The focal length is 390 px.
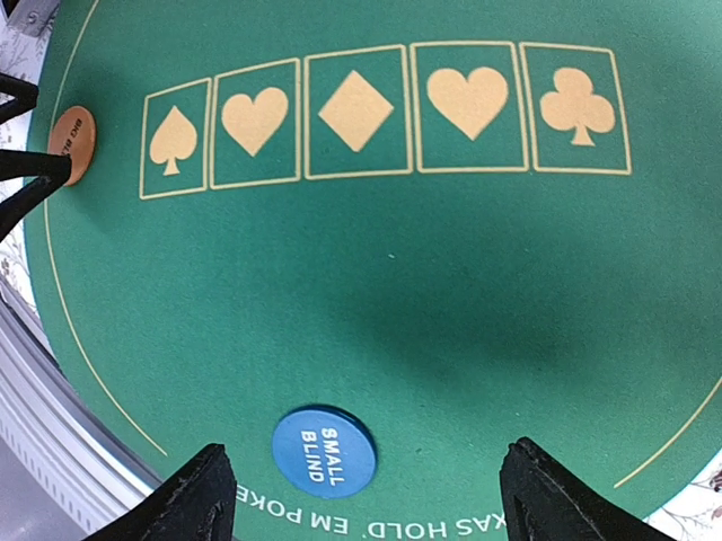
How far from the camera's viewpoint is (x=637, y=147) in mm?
124

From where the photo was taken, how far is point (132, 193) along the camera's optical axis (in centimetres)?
17.1

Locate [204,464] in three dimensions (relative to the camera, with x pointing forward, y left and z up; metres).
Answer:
(0.080, 0.039, -0.048)

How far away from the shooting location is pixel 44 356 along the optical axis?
0.21 m

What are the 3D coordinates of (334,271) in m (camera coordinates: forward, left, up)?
(0.152, 0.011, -0.001)

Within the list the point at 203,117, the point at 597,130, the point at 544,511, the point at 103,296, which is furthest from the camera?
the point at 103,296

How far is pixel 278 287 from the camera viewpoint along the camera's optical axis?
0.518 ft

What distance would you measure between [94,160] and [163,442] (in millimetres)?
163

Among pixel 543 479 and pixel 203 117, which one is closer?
pixel 543 479

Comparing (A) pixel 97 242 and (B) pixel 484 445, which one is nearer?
(B) pixel 484 445

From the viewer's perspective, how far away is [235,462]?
0.560 ft

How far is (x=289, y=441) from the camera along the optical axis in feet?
0.52

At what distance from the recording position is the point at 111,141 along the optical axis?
0.563ft

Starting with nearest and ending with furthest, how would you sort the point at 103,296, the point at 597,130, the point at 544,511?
1. the point at 544,511
2. the point at 597,130
3. the point at 103,296

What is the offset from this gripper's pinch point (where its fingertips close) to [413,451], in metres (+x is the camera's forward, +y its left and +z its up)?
(0.059, -0.020, -0.026)

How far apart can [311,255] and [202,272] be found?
2.13 inches

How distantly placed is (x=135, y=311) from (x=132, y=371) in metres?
0.04

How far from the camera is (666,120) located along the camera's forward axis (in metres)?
0.12

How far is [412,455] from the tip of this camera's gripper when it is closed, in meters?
0.07

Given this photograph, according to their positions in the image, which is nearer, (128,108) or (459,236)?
(459,236)

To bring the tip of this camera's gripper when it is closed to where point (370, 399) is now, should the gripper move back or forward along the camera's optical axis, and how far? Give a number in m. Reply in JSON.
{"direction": "forward", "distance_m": 0.061}

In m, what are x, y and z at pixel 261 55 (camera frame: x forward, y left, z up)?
(0.151, 0.046, 0.096)

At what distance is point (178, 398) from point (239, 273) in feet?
0.26

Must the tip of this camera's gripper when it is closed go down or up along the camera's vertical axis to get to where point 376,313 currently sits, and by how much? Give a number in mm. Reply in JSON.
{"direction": "up", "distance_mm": 35}

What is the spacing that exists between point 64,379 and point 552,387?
29.3cm

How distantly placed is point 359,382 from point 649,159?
15.3 cm

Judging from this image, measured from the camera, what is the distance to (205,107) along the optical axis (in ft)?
0.52
